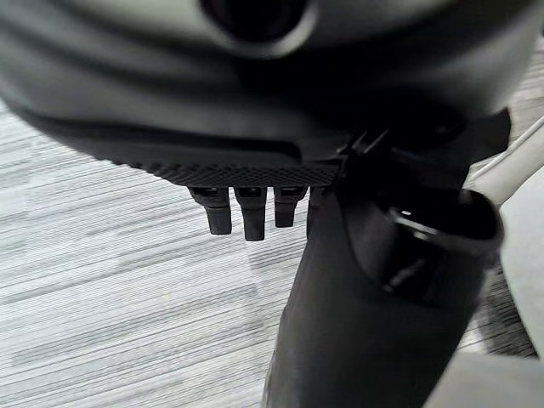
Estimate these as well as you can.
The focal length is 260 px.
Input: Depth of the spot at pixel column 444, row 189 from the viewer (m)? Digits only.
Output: 0.059
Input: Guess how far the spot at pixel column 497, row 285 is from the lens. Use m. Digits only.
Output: 0.527
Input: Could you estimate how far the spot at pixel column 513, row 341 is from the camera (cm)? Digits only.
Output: 49.9
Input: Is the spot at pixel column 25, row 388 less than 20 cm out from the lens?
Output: no
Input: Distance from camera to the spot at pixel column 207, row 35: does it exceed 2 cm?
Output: yes
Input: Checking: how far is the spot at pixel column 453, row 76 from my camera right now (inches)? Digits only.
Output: 1.8
